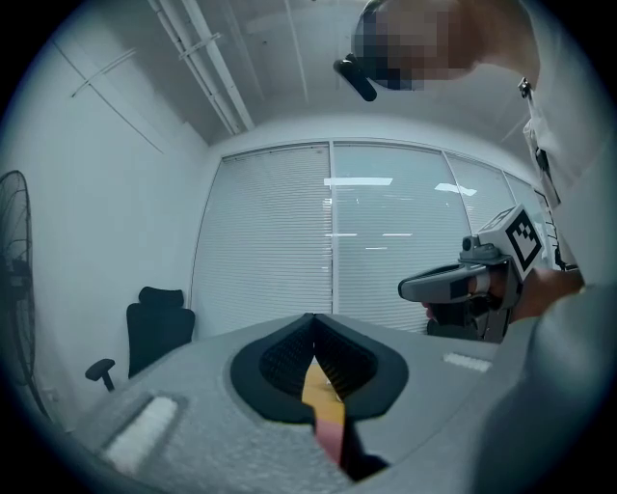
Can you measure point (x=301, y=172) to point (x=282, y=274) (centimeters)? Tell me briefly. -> Between point (x=301, y=172) and point (x=282, y=274), the distance is 77.1 centimeters.
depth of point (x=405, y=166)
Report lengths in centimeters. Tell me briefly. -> The camera sees point (x=405, y=166) at a depth of 94.8 centimeters.
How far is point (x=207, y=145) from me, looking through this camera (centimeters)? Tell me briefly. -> The distance from the camera to point (x=207, y=145) is 125.6 centimeters.
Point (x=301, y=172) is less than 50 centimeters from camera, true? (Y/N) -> N
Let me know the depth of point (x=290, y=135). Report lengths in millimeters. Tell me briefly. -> From where the picture was taken, point (x=290, y=135) is about 1145 millimeters away.
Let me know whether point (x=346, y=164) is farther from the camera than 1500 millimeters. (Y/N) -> N
